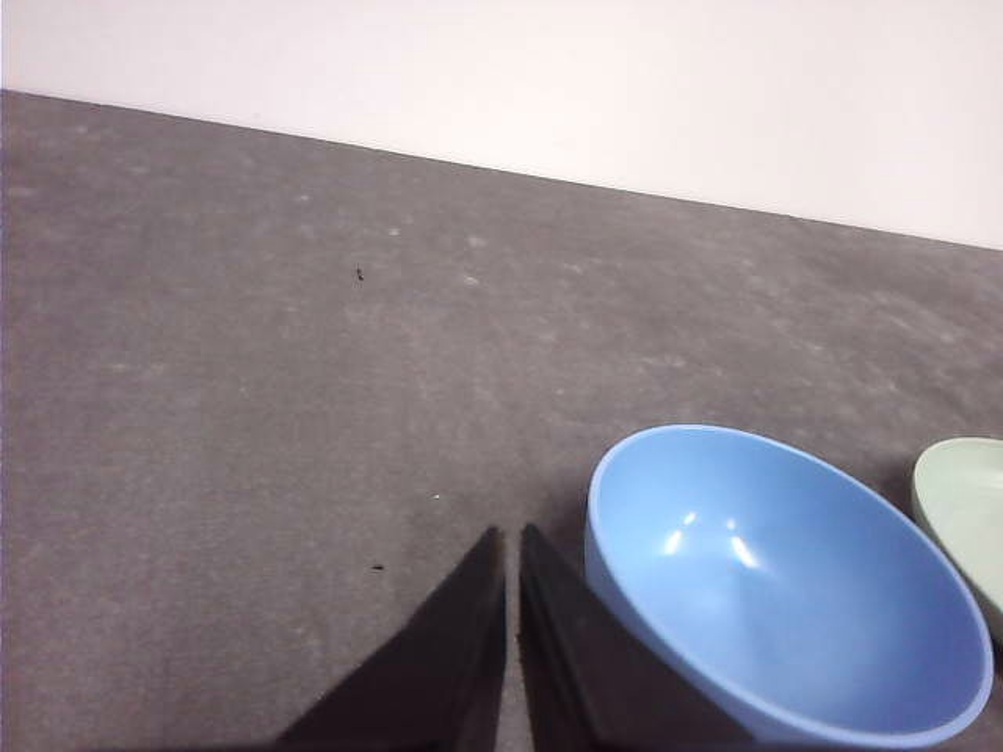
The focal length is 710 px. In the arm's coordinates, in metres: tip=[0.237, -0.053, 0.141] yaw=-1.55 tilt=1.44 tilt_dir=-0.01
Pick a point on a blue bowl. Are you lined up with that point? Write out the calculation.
Blue bowl: pixel (774, 580)
Spot straight below the gripper: below the picture
Error right in the picture ≈ 0.133 m
Error up in the picture ≈ 0.128 m
Picture right, in the arm's axes = (cos(yaw), sin(yaw)) = (cos(-1.55), sin(-1.55)) = (0.021, -1.000)
Picture up, in the arm's axes = (-sin(yaw), cos(yaw)) = (1.000, 0.021)
Move = error right * picture right + error up * picture up = 0.133 * (0.021, -1.000) + 0.128 * (1.000, 0.021) = (0.131, -0.130) m
Goal = tip + move = (0.237, -0.053) + (0.131, -0.130) = (0.368, -0.183) m
Length of the move = sqrt(0.131^2 + (-0.130)^2) = 0.185 m
Lined up (within 0.02 m)? 0.185 >= 0.02, so no
